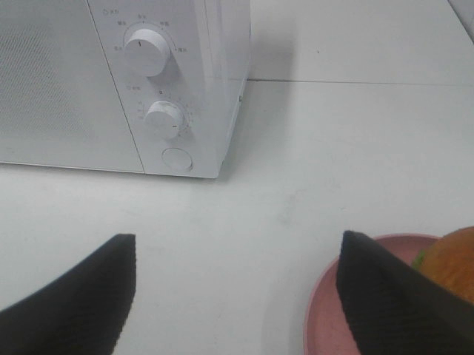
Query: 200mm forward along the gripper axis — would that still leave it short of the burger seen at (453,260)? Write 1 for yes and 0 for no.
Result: 0
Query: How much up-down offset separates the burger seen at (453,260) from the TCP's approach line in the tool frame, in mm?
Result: 91mm down
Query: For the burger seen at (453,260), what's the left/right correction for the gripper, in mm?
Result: 160mm right
